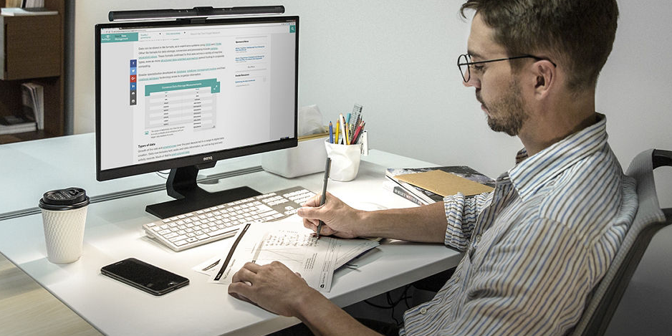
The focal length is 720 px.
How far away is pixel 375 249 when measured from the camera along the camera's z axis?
1.53m

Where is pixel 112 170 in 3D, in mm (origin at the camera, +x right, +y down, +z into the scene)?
(-492, 5, 1571)

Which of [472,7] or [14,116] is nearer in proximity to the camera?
[472,7]

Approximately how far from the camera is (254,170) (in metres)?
2.09

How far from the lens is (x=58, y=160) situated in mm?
2115

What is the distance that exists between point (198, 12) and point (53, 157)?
0.77 meters

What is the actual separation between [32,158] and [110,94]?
724mm

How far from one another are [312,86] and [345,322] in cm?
183

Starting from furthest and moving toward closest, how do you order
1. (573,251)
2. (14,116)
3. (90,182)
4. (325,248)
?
1. (14,116)
2. (90,182)
3. (325,248)
4. (573,251)

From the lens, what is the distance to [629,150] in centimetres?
195

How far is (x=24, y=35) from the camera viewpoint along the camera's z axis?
398 centimetres

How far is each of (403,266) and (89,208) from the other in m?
0.78

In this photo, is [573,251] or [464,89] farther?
[464,89]

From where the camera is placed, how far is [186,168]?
180cm

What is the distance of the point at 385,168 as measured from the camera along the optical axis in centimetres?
217

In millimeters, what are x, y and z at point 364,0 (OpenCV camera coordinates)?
(103, -609, 2608)

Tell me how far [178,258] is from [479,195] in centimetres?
68

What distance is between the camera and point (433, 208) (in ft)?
5.25

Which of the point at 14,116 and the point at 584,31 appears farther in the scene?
the point at 14,116

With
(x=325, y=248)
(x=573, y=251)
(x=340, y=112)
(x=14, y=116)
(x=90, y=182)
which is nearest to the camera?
(x=573, y=251)

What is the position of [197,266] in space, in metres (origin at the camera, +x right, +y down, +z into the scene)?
(-0.27, 0.19, 1.38)

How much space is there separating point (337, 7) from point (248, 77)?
104cm

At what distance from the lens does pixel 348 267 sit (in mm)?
1428
